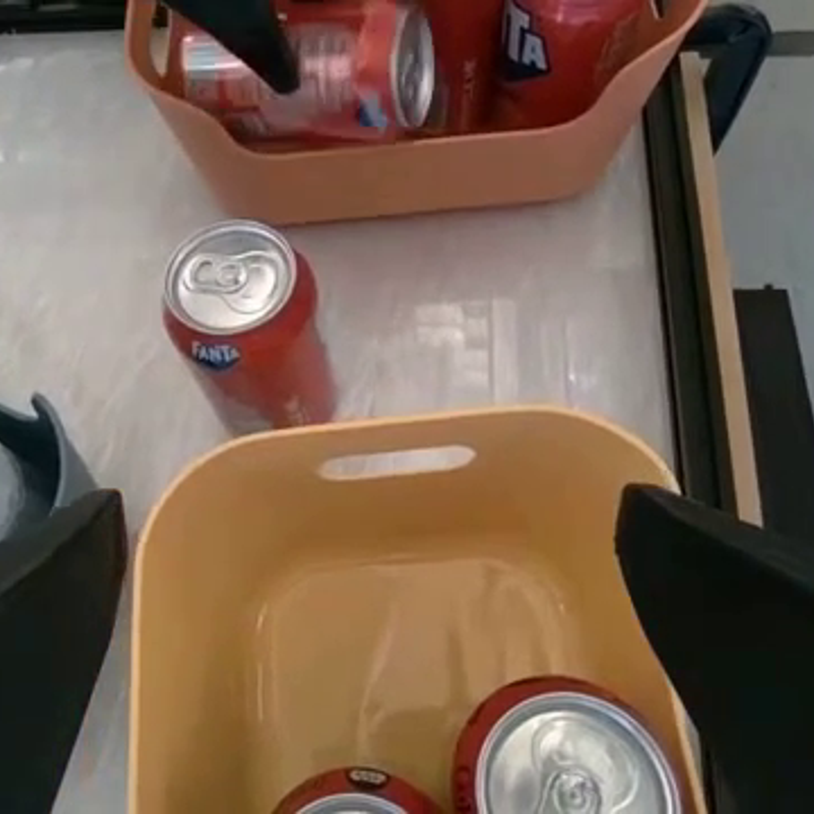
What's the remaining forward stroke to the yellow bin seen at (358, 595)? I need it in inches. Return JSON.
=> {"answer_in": 8.2}
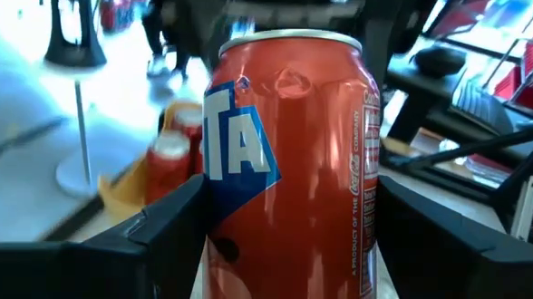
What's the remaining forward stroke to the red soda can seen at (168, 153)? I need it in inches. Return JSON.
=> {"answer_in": 10.7}
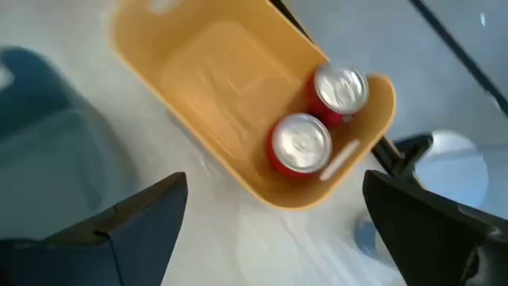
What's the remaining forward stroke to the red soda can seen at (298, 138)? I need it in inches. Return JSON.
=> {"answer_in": 5.2}
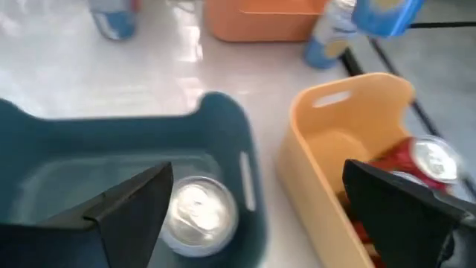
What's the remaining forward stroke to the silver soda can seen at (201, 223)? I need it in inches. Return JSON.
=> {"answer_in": 2.0}
